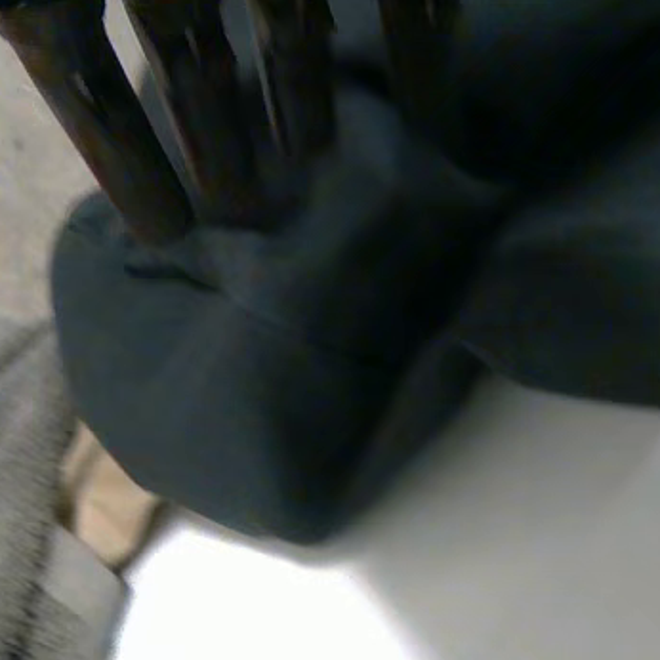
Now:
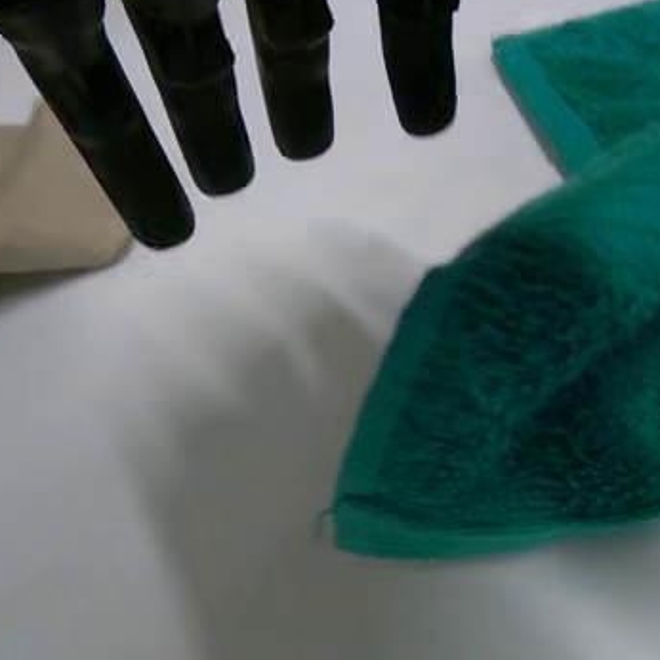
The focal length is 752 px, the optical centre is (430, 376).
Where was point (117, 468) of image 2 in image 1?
[541, 483]
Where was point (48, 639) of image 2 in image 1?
out of view
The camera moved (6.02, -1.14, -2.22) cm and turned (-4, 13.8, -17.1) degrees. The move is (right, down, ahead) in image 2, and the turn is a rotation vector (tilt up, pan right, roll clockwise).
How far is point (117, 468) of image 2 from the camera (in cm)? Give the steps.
Match in image 1: (541, 483)
Lens distortion: small
Corrected for the turn = (541, 483) rotated by (4, -13.8, 17.1) degrees = (333, 431)
Parallax in x = 333 - 117 = 216 px
Pixels from centre = 333 - 430 = -97 px
Depth = (focal length · move right - pixels from centre · move ahead) / parallax = (752 · 6.02 - (-97) · (-2.22)) / 216 = (4527.04 - 215.34) / 216 = 4311.7 / 216 = 20.0 cm
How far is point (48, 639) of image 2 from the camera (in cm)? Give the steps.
Match in image 1: out of view, so can't triangulate
Depth ≈ 16.6 cm
